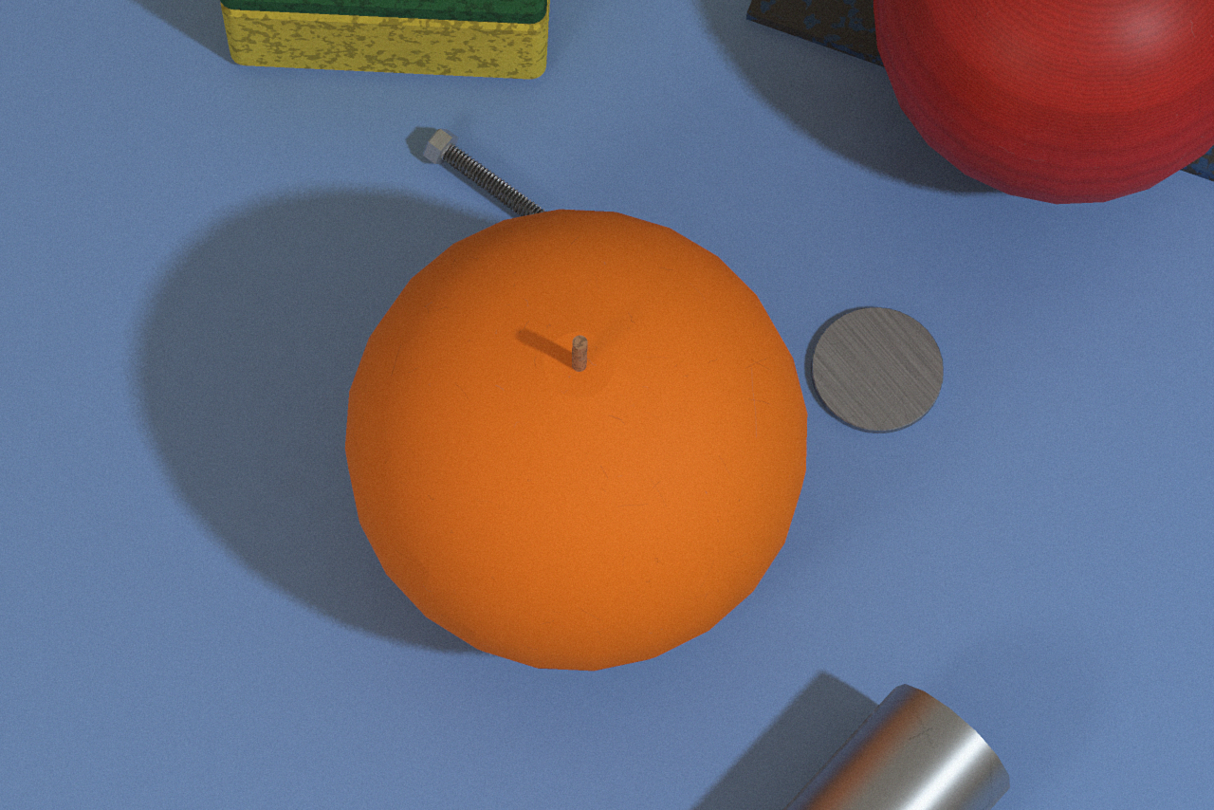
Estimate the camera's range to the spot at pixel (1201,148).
60.5 cm

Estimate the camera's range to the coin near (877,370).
62.7 cm

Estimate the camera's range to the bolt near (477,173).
63.6 cm

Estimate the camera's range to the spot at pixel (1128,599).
61.4 cm

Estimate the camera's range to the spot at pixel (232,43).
63.8 cm

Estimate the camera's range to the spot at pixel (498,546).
54.9 cm

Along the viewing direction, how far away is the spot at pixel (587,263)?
55.9 cm

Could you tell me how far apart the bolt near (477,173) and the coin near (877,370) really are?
8.6 cm

